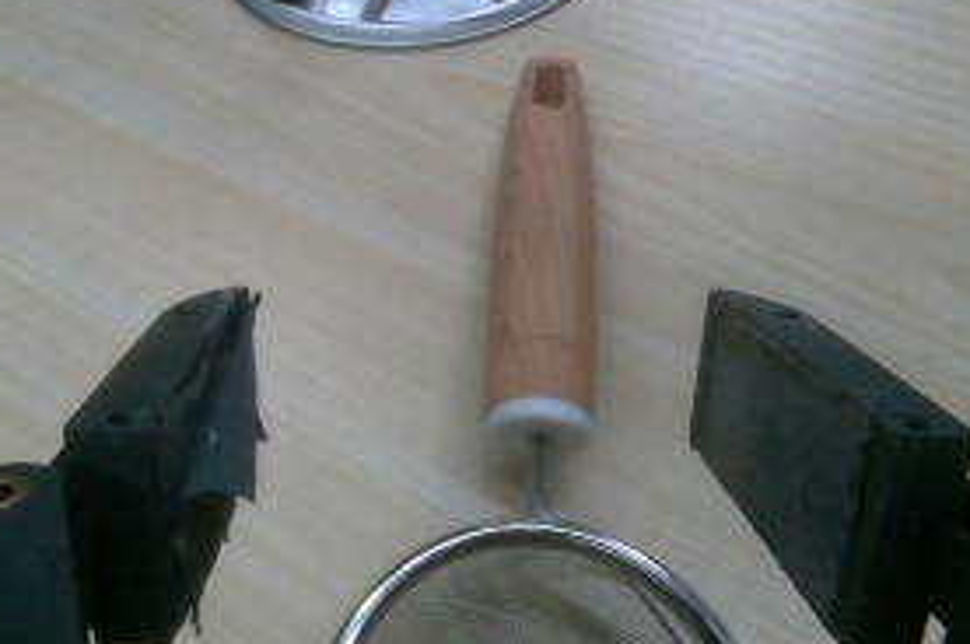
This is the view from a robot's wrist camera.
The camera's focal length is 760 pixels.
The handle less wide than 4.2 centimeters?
Yep
